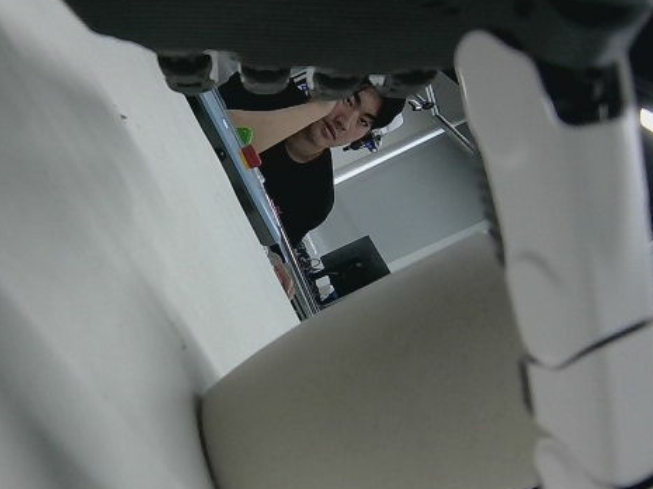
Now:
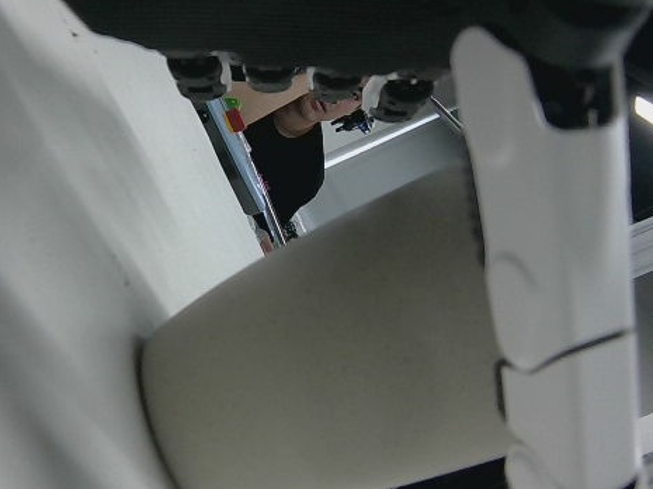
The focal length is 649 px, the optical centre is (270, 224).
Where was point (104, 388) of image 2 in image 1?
[175, 444]
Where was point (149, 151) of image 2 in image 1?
[184, 205]
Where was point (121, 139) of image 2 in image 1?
[163, 202]
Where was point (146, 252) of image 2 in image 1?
[191, 308]
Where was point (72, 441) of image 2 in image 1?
out of view
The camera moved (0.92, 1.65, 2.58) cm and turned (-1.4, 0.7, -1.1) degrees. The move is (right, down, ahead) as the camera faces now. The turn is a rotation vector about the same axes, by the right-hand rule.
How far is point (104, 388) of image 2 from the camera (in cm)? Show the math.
Match in image 1: (175, 444)
Lens distortion: small
With the camera's turn undone = (175, 444) rotated by (1.4, -0.7, 1.1) degrees = (164, 425)
Shift in x = 164 − 104 = 60 px
Pixels from centre = 164 − 270 = -106 px
Depth = (focal length × move right − pixels from centre × move ahead) / shift = (649 × 0.92 − (-106) × 2.58) / 60 = (597.08 − (-273.48)) / 60 = 870.56 / 60 = 14.5 cm
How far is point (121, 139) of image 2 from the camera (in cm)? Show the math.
Match in image 1: (163, 202)
Lens distortion: small
With the camera's turn undone = (163, 202) rotated by (1.4, -0.7, 1.1) degrees = (155, 184)
Shift in y = 184 − 139 = 45 px
Pixels from centre = 184 − 224 = -40 px
Depth = (focal length × move down − pixels from centre × move ahead) / shift = (649 × 1.65 − (-40) × 2.58) / 45 = (1070.85 − (-103.2)) / 45 = 1174.05 / 45 = 26.1 cm
